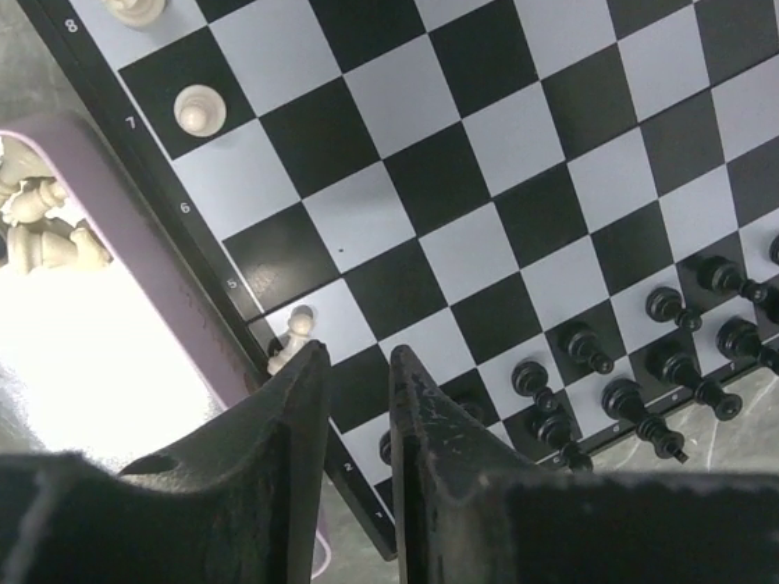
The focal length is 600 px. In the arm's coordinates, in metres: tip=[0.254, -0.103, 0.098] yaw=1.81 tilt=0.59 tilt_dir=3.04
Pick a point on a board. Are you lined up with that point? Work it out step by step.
Board: pixel (543, 120)
Where the gripper would land: (322, 256)
Gap right in the picture ~ 0.082 m
Gap up in the picture ~ 0.049 m
Picture right, in the arm's axes = (cos(yaw), sin(yaw)) = (cos(1.81), sin(1.81)) = (-0.237, 0.972)
Picture up, in the arm's axes = (-sin(yaw), cos(yaw)) = (-0.972, -0.237)
Move = gap right * picture right + gap up * picture up = 0.082 * (-0.237, 0.972) + 0.049 * (-0.972, -0.237) = (-0.067, 0.068) m
Target = tip + move = (0.254, -0.103) + (-0.067, 0.068) = (0.187, -0.035) m
Length of the move = sqrt((-0.067)**2 + 0.068**2) = 0.095 m
Lined up (within 0.02 m)? 0.095 >= 0.02, so no
